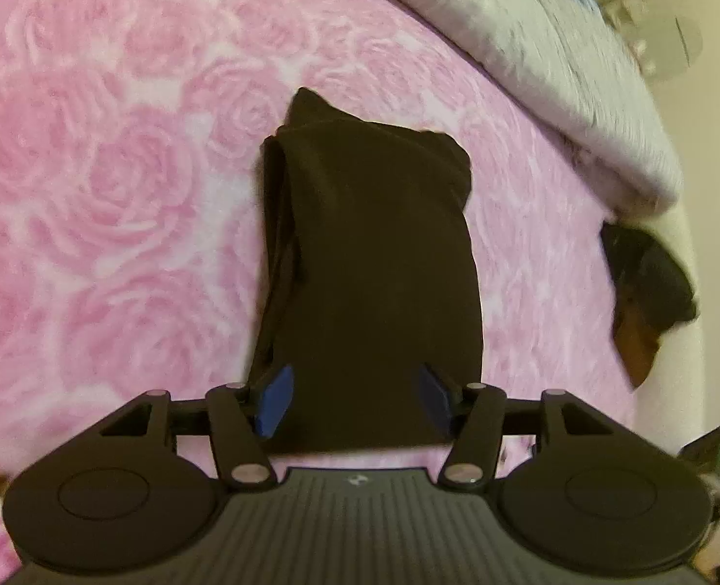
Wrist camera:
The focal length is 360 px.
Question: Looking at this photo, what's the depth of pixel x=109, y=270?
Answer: approx. 19.4 cm

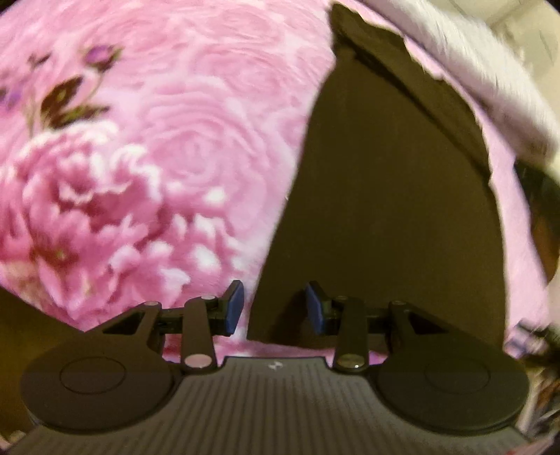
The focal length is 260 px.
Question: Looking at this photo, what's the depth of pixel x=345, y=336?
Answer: approx. 7.4 cm

